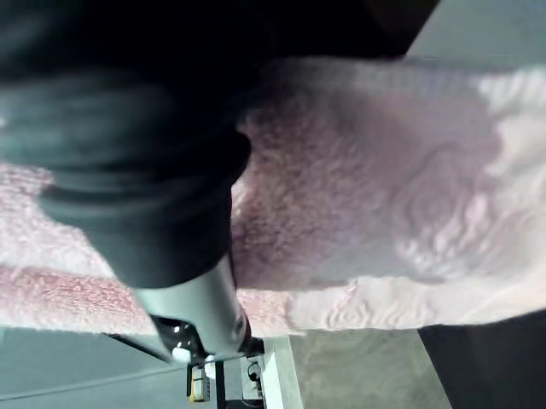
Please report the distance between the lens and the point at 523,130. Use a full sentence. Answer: The point at 523,130 has a depth from the camera of 0.105m.
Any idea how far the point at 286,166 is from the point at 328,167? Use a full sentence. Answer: The actual distance between the point at 286,166 and the point at 328,167 is close to 0.016m.
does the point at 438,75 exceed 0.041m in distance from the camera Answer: yep
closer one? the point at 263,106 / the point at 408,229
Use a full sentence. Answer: Out of the point at 263,106 and the point at 408,229, closest to the camera is the point at 263,106.
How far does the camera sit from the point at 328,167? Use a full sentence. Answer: In camera coordinates, the point at 328,167 has a depth of 0.101m.
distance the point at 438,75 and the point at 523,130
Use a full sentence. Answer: Measured in 3D, the distance from the point at 438,75 to the point at 523,130 is 0.046m.
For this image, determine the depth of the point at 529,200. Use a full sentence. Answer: From where the picture was taken, the point at 529,200 is about 0.113m away.
